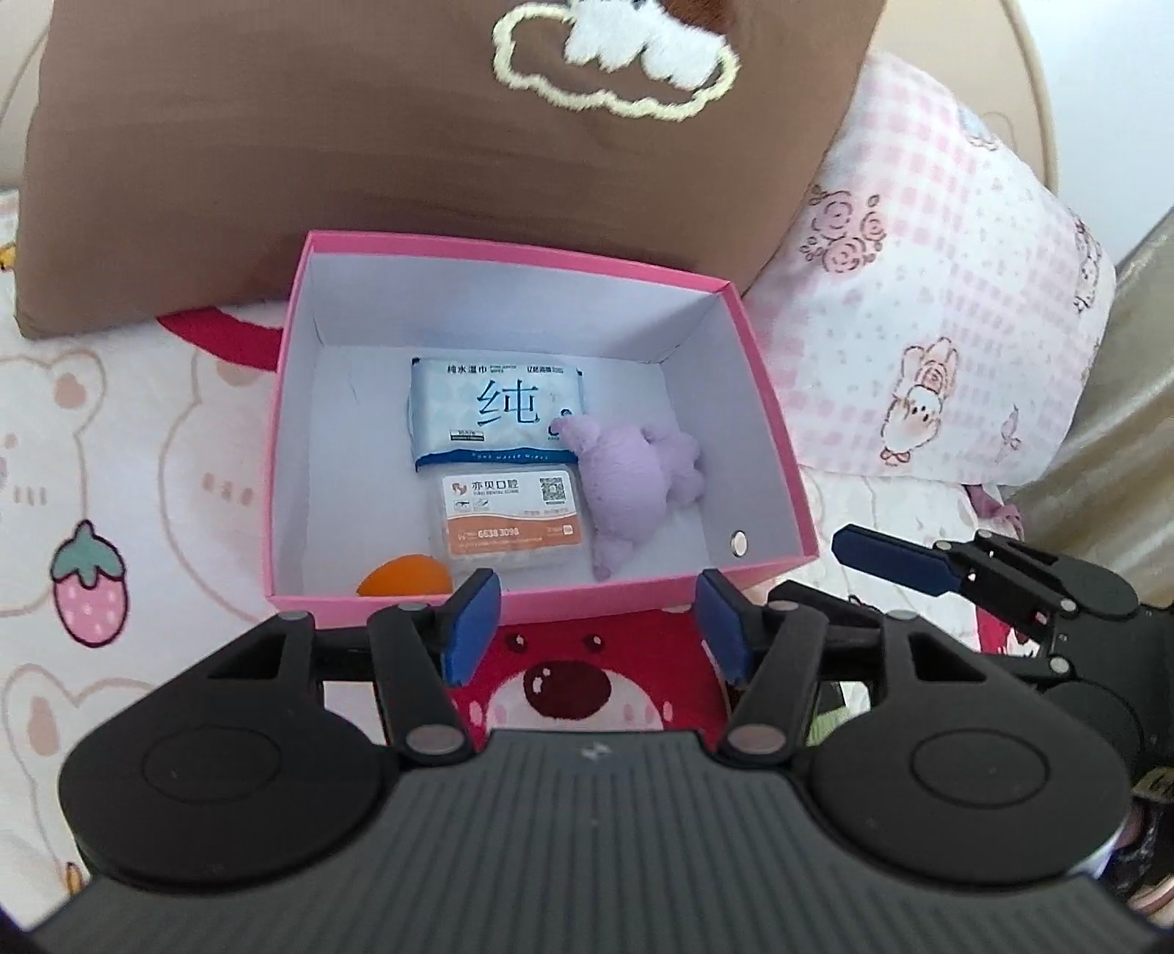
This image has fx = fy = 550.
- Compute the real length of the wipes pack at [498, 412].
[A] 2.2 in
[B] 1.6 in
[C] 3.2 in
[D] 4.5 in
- D
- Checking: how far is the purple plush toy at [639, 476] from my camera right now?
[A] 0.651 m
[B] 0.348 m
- B
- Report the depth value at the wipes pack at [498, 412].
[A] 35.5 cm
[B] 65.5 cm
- A
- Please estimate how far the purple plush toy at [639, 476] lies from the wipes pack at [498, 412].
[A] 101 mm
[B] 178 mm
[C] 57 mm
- A
